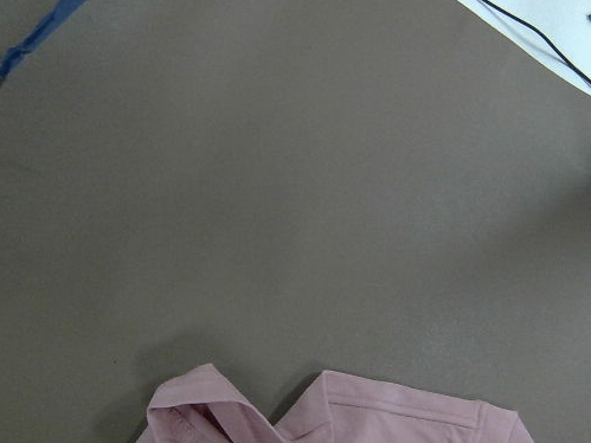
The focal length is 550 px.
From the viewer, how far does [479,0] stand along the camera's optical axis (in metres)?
0.574

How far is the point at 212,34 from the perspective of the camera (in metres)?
0.332

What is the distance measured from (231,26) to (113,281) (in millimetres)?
171

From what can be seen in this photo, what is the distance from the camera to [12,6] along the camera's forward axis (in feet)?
0.975

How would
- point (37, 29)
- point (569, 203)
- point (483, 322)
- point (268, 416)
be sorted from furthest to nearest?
point (569, 203), point (483, 322), point (37, 29), point (268, 416)

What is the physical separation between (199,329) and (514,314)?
0.191 m

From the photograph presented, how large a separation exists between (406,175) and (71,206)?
0.194m

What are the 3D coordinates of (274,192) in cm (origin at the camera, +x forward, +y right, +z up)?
(31.0, -1.2, 1.6)

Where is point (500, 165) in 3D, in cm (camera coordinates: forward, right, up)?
(37.0, 13.7, 3.7)

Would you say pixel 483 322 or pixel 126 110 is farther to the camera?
pixel 483 322

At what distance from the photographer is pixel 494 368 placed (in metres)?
0.317

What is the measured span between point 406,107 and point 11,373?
27.1cm

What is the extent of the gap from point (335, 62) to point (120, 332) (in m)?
0.211

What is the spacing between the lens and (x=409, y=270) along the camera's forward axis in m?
0.321

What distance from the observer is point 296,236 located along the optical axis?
30.5 cm

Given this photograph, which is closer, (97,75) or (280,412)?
(280,412)

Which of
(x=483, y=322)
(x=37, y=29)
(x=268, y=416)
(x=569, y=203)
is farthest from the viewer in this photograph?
(x=569, y=203)

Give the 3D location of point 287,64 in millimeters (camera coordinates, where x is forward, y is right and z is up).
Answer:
(342, -5, 97)

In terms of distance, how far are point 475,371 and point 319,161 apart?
150 mm

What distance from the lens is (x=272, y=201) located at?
308 millimetres

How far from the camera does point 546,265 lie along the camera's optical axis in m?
0.354

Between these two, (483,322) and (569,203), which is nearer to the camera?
(483,322)

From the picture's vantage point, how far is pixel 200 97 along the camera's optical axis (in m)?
0.315
